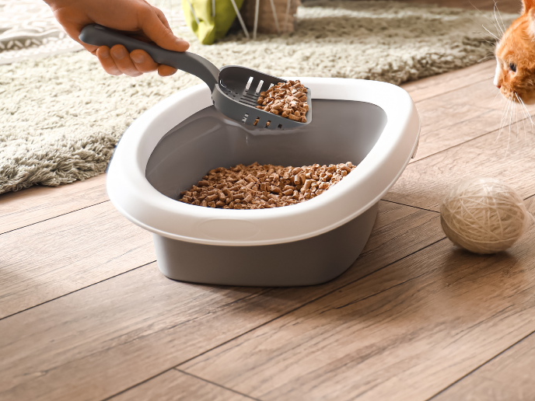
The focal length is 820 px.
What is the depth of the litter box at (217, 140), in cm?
100.1
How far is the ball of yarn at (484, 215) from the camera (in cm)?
101.3
